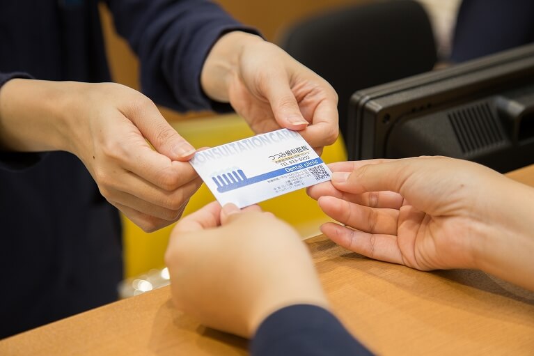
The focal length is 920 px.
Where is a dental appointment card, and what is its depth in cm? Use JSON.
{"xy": [260, 168], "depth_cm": 71.5}
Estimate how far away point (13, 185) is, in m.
0.931
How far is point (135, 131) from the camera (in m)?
0.723
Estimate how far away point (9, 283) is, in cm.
94.9
